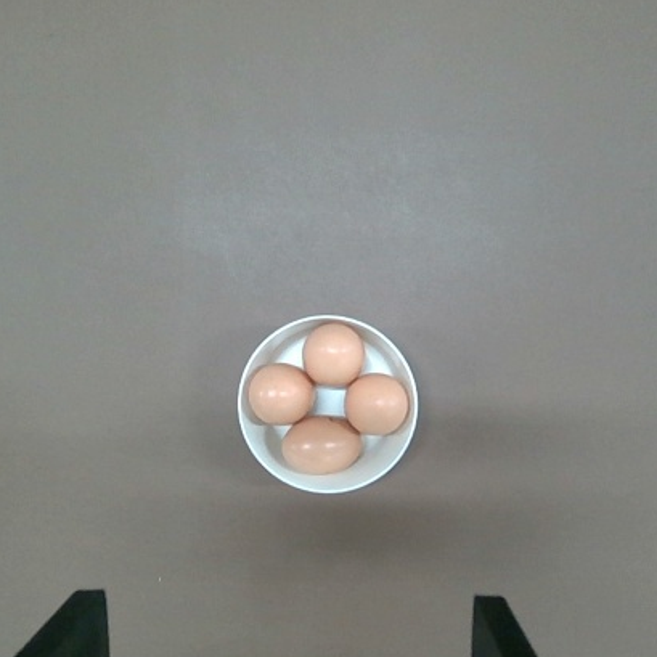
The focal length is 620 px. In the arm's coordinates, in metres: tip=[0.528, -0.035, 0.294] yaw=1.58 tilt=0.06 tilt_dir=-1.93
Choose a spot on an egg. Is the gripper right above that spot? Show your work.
Egg: at (320, 444)
Spot straight below the gripper: (338, 433)
Gap right in the picture ≈ -0.012 m
Gap up in the picture ≈ -0.007 m
Picture right, in the arm's axes = (cos(yaw), sin(yaw)) = (cos(1.58), sin(1.58)) = (-0.009, 1.000)
Picture up, in the arm's axes = (-sin(yaw), cos(yaw)) = (-1.000, -0.009)
Move = gap right × picture right + gap up × picture up = -0.012 × (-0.009, 1.000) + (-0.007) × (-1.000, -0.009) = (0.007, -0.012) m
New position = tip + move = (0.528, -0.035) + (0.007, -0.012) = (0.535, -0.047) m
Distance to move = √(0.007² + (-0.012)²) = 0.014 m
Lined up (within 0.02 m)? 0.014 < 0.02, so yes
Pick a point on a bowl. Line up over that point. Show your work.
Bowl: at (285, 346)
Spot straight below the gripper: (338, 433)
Gap right in the picture ≈ -0.036 m
Gap up in the picture ≈ 0.059 m
Picture right, in the arm's axes = (cos(yaw), sin(yaw)) = (cos(1.58), sin(1.58)) = (-0.009, 1.000)
Picture up, in the arm's axes = (-sin(yaw), cos(yaw)) = (-1.000, -0.009)
Move = gap right × picture right + gap up × picture up = -0.036 × (-0.009, 1.000) + 0.059 × (-1.000, -0.009) = (-0.059, -0.037) m
New position = tip + move = (0.528, -0.035) + (-0.059, -0.037) = (0.469, -0.072) m
Distance to move = √((-0.059)² + (-0.037)²) = 0.070 m
Lined up to begin with (within 0.02 m)? 0.070 ≥ 0.02, so no
